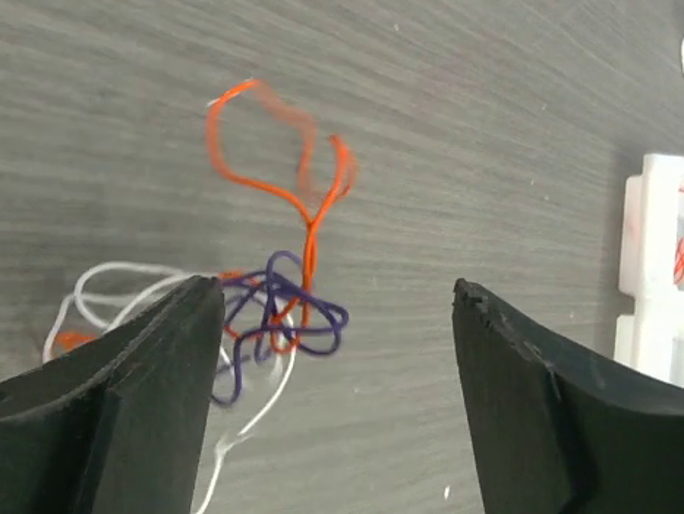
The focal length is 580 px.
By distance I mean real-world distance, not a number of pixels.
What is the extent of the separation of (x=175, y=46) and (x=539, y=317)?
0.29 metres

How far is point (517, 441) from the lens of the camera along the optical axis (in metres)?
0.10

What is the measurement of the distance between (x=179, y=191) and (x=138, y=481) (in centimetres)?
13.8

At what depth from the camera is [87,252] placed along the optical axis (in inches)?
7.52

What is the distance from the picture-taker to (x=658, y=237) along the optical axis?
442mm

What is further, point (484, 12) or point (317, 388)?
point (484, 12)

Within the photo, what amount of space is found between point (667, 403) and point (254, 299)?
7.17 inches

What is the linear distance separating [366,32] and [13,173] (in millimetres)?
174

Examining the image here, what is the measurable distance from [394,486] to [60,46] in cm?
24.3

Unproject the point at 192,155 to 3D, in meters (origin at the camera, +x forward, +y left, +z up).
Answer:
(0.216, 0.056, 0.038)

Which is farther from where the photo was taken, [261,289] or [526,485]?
[261,289]

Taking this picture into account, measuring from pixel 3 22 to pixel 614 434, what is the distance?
19.6 centimetres

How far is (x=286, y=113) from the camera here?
9.66 inches

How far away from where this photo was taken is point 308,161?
254 mm

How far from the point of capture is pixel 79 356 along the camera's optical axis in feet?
0.30

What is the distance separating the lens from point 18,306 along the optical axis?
0.18 meters

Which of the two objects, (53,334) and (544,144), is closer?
(53,334)

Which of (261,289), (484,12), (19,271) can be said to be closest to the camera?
(19,271)

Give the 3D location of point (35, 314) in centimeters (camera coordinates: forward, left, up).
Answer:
(18.1, 9.6, -1.8)

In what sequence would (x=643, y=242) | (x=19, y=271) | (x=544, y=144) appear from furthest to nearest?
(x=643, y=242) > (x=544, y=144) > (x=19, y=271)

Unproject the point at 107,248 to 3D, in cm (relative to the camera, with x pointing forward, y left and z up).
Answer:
(19.5, 7.9, 0.3)

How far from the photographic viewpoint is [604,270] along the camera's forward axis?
456 mm

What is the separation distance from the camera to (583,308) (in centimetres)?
43.2
